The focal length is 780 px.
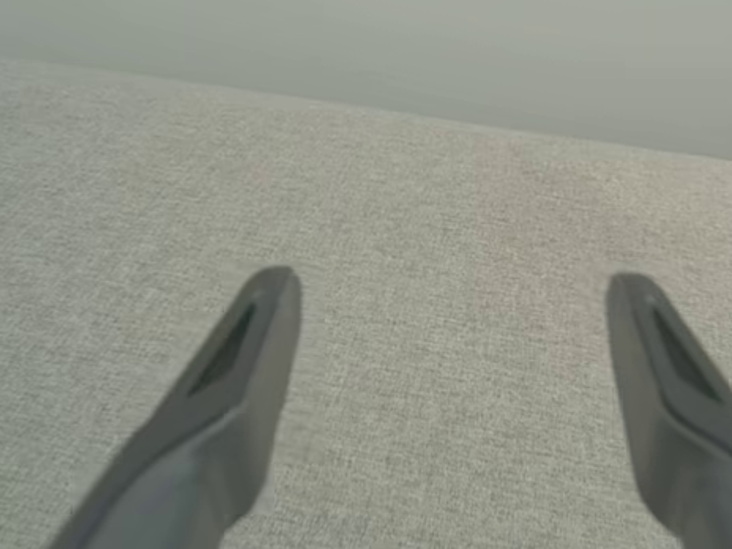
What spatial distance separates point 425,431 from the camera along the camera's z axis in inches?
10.11

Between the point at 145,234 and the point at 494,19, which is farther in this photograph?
the point at 494,19

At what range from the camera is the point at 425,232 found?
334mm

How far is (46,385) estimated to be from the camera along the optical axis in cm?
27.0

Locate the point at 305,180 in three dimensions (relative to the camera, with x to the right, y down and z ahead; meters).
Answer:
(-0.028, -0.044, 0.364)

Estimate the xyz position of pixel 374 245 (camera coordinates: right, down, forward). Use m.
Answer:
(0.004, -0.013, 0.327)

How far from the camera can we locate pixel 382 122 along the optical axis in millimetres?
414

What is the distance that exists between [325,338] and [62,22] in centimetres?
56.0

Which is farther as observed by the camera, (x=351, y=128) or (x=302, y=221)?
(x=351, y=128)

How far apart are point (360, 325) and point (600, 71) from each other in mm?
376

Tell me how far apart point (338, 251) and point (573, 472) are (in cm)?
13.0

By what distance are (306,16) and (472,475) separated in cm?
47.1

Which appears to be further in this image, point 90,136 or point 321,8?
point 321,8

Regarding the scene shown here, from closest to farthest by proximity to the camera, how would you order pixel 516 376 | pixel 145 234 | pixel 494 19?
pixel 516 376 → pixel 145 234 → pixel 494 19

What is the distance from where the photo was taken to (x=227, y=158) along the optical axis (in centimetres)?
37.9

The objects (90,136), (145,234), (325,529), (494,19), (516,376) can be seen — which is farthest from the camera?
(494,19)

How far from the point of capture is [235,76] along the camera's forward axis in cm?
68.2

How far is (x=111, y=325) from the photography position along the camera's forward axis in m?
0.290

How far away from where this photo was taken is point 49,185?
0.358m

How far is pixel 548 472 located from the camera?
0.816 feet

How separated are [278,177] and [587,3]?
1.005 ft

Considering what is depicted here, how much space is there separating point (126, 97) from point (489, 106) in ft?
0.974

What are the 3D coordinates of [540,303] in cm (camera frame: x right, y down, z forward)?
(6.9, 1.1, 30.4)
